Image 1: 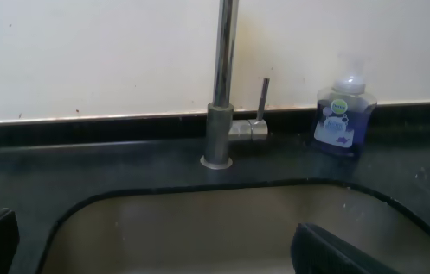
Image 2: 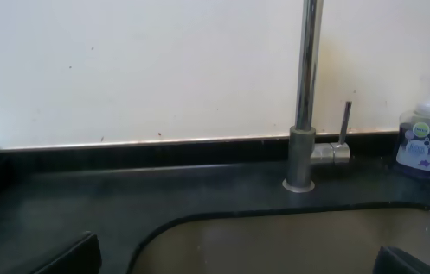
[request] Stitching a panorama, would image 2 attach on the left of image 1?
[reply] Yes
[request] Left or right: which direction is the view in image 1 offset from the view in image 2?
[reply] Right
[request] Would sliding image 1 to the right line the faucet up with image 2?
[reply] Yes
